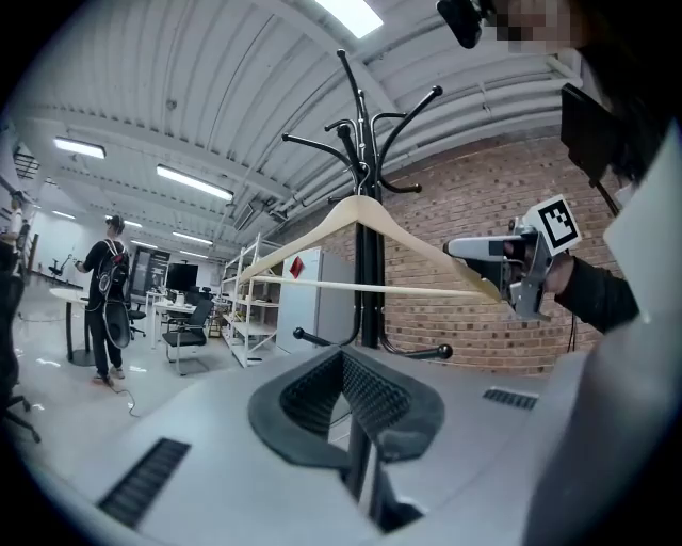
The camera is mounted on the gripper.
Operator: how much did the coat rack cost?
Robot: can't tell from the photo
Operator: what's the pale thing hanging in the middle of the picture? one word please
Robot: hanger
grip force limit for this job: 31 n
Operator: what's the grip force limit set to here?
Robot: the grip force limit is set to 31 n.
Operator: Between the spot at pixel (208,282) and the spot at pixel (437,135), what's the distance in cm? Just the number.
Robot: 608.1
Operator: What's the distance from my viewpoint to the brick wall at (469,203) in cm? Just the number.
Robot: 103.9
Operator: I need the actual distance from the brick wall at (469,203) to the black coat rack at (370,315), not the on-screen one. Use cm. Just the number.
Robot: 139.4
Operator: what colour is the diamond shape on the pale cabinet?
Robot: red
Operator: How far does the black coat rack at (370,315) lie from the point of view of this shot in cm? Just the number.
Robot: 28.5
